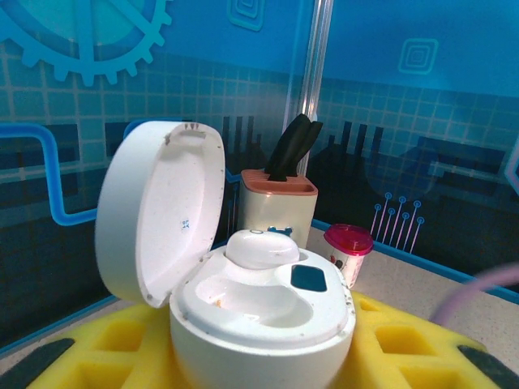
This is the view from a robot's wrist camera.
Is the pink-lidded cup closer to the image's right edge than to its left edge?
Yes.
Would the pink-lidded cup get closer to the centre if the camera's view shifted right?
Yes.
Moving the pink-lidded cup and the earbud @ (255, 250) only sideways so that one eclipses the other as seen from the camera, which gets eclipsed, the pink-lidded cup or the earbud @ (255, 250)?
The pink-lidded cup.
